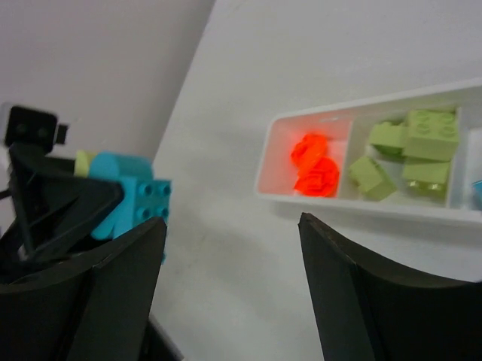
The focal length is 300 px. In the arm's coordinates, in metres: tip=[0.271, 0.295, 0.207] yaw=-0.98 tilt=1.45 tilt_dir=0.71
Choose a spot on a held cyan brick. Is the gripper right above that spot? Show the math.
Held cyan brick: pixel (132, 197)
Going straight down, the gripper lands at: (384, 275)
Error right in the image ≈ -0.072 m
Error up in the image ≈ 0.031 m
Image right, in the arm's axes = (cos(yaw), sin(yaw)) = (cos(-0.98), sin(-0.98)) = (0.557, -0.830)
Image up, in the arm's axes = (-sin(yaw), cos(yaw)) = (0.830, 0.557)
Move = error right × image right + error up × image up = -0.072 × (0.557, -0.830) + 0.031 × (0.830, 0.557) = (-0.014, 0.077) m
Goal = tip + move = (0.271, 0.295) + (-0.014, 0.077) = (0.257, 0.372) m
Distance to move = √((-0.014)² + 0.077²) = 0.078 m
Lined up (within 0.02 m)? 0.078 ≥ 0.02, so no
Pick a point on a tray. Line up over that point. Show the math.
Tray: pixel (361, 207)
Going straight down, the gripper lands at: (384, 275)
Error right in the image ≈ 0.019 m (as if seen from straight overhead; perspective puts the point's pixel left of the landing spot)
Error up in the image ≈ 0.039 m
Image right, in the arm's axes = (cos(yaw), sin(yaw)) = (cos(-0.98), sin(-0.98)) = (0.557, -0.830)
Image up, in the arm's axes = (-sin(yaw), cos(yaw)) = (0.830, 0.557)
Move = error right × image right + error up × image up = 0.019 × (0.557, -0.830) + 0.039 × (0.830, 0.557) = (0.043, 0.006) m
Goal = tip + move = (0.271, 0.295) + (0.043, 0.006) = (0.314, 0.301) m
Distance to move = √(0.043² + 0.006²) = 0.043 m
Lined up already (within 0.02 m)? 0.043 ≥ 0.02, so no
